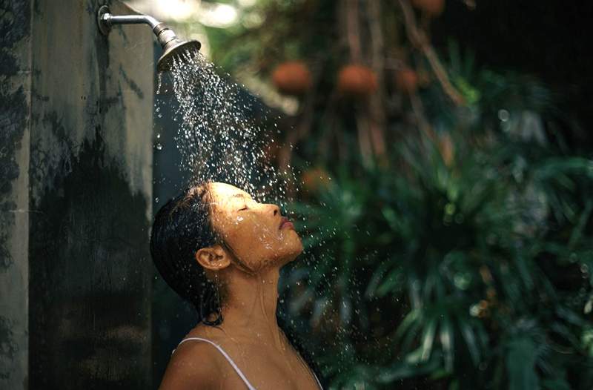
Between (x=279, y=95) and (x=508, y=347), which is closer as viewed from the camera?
(x=508, y=347)

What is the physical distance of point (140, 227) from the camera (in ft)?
6.47

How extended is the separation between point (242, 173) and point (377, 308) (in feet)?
4.09

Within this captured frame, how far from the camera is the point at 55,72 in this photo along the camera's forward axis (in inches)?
63.6

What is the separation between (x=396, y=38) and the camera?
4.40 metres

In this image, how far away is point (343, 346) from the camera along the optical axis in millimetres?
3553

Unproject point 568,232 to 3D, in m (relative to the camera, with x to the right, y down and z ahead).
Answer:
(1.11, 0.15, 3.68)

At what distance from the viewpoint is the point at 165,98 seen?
112 inches

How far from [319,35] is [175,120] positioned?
1.87 meters

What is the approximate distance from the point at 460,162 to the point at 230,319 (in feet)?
6.87

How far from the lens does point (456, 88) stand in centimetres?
406

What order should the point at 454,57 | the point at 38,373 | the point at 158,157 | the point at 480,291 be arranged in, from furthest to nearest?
the point at 454,57 → the point at 480,291 → the point at 158,157 → the point at 38,373

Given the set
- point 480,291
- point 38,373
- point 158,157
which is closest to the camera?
point 38,373

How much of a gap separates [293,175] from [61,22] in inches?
92.7

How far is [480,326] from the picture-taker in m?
3.21

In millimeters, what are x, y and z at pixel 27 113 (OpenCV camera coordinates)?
(-449, -136, 1511)

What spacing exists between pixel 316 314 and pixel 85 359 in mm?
1633

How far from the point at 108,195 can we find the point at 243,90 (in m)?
1.97

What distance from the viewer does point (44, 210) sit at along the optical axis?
1.54m

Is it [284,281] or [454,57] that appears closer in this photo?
[284,281]

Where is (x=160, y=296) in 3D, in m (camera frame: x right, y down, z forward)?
(-0.48, 0.36, 3.19)

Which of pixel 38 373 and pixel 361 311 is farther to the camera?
pixel 361 311

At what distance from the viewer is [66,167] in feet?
5.37
